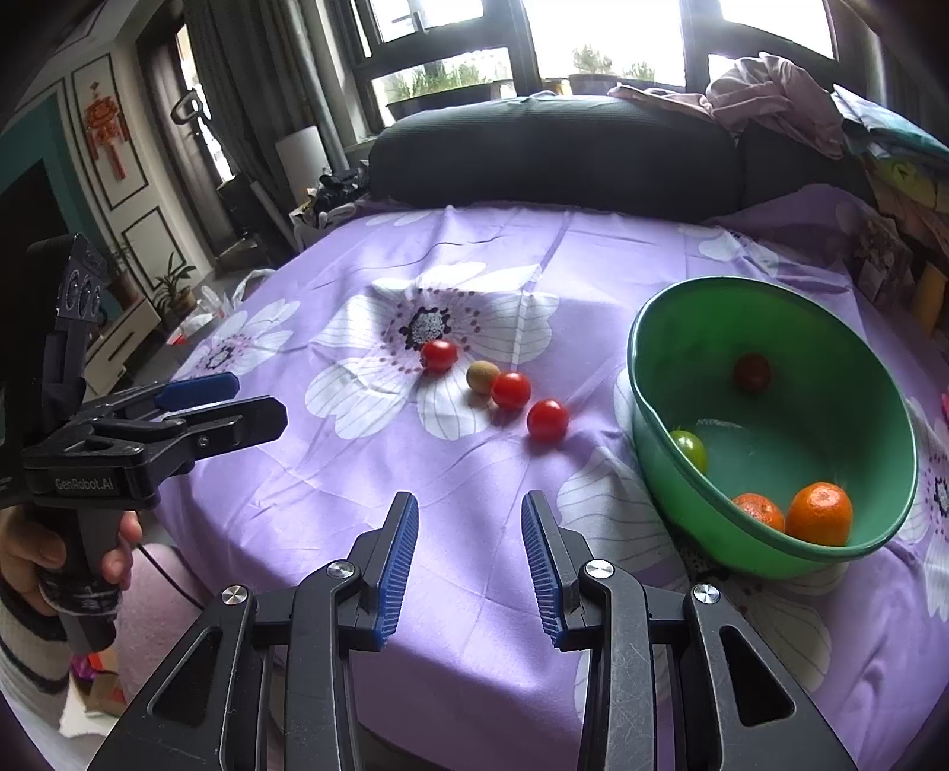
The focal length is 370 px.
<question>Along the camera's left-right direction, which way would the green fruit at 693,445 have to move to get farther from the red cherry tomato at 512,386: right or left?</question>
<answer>Right</answer>
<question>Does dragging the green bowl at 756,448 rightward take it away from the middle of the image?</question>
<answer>Yes</answer>
